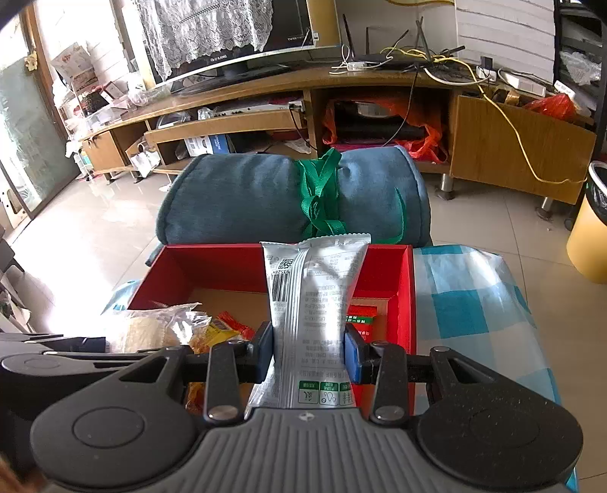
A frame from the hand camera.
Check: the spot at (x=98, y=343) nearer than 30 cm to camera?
Yes
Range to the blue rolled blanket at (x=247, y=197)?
34 cm
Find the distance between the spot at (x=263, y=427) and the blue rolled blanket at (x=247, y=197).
32 cm
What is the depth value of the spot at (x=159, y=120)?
91 cm
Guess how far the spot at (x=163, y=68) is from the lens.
87 cm
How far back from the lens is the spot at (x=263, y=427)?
5 cm
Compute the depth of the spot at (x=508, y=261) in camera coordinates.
62 cm
